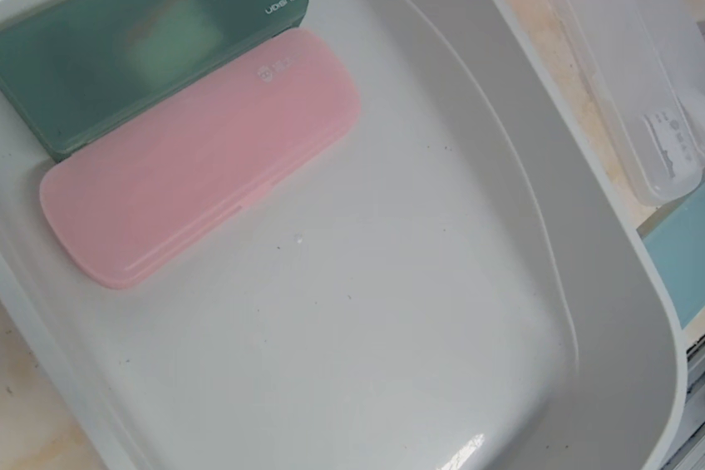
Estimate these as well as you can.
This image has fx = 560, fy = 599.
distance from camera to the green case at (98, 56) (cm) = 31.8
gripper opening for the pink case at (148, 188) (cm) = 7.5
spatial distance the pink case at (148, 188) to the green case at (98, 56) (cm) = 7.6
